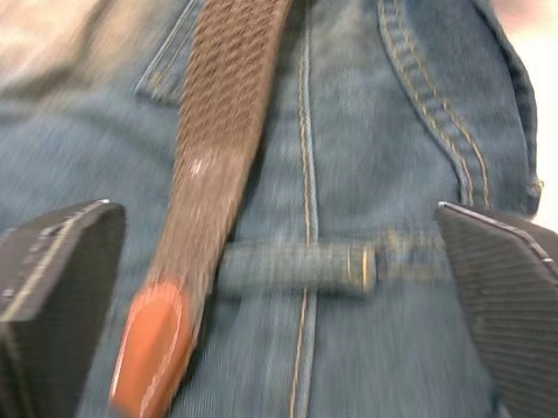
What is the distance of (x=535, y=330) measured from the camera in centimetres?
7.2

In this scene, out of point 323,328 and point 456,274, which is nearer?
point 456,274

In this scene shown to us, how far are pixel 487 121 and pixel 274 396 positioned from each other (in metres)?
0.150

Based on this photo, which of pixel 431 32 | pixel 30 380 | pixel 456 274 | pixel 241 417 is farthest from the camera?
pixel 431 32

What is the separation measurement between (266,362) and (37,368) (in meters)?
0.120

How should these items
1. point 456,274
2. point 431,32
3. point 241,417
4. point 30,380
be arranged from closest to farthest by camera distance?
point 30,380 → point 456,274 → point 241,417 → point 431,32

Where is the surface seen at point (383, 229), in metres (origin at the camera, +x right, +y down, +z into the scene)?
(0.042, 0.008, 0.187)

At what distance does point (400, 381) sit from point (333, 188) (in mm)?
78

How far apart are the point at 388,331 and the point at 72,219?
0.132 m

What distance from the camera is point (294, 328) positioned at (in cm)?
17.6

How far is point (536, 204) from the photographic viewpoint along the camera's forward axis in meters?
0.201

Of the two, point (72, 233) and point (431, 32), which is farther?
point (431, 32)

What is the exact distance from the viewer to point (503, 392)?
0.081m

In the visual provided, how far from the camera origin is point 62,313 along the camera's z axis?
0.065 m

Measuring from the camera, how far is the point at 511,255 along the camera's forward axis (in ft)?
0.255

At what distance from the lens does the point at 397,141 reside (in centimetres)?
20.4

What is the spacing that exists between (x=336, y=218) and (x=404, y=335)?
5.2cm

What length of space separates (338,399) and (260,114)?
12.1 cm

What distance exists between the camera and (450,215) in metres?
0.102

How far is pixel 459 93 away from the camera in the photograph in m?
0.217

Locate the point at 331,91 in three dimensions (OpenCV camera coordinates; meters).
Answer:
(0.025, -0.056, 0.216)

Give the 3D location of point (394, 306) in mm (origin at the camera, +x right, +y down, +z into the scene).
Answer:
(44, 37, 178)

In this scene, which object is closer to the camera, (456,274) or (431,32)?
(456,274)
